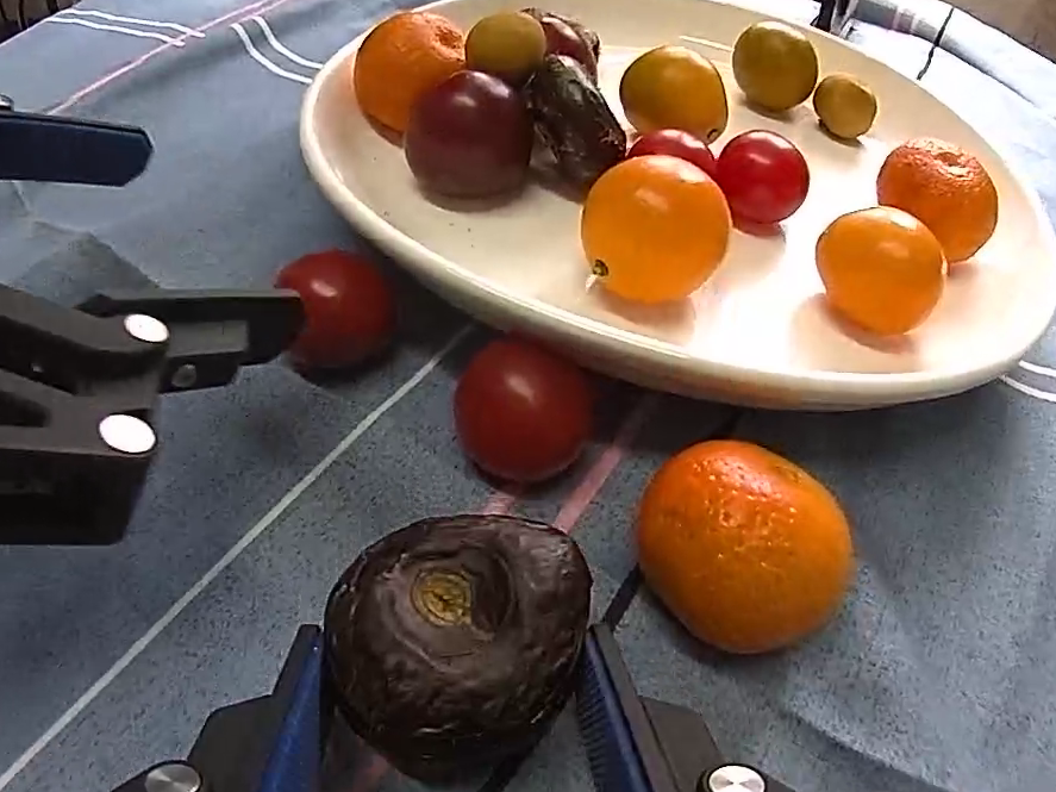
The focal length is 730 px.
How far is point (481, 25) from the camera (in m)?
0.21
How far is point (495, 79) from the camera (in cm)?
19.6
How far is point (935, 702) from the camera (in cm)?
12.2
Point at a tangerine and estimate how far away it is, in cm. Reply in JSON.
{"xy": [745, 544], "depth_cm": 11.8}
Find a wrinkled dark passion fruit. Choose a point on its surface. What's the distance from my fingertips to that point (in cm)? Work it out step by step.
Where the fingertips would meet: pixel (463, 661), depth ≈ 12.9 cm
Wrinkled dark passion fruit: pixel (458, 646), depth ≈ 11.0 cm
Forward = object depth − fingertip depth = 11.0 − 12.9 = -1.9 cm
Right of the fingertips ≈ -0.1 cm
Down from the fingertips ≈ -0.8 cm
Straight-line distance = √(forward² + right² + down²) = √((-1.9)² + (-0.1)² + (-0.8)²) = 2.1 cm
